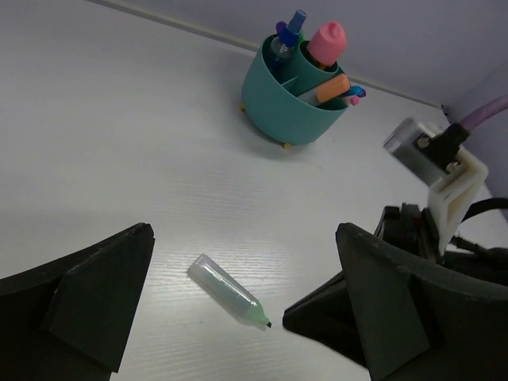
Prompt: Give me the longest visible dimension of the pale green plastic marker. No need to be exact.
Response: ~101mm

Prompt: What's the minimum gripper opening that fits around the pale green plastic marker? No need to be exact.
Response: ~24mm

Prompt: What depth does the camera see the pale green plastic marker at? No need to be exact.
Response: ~313mm

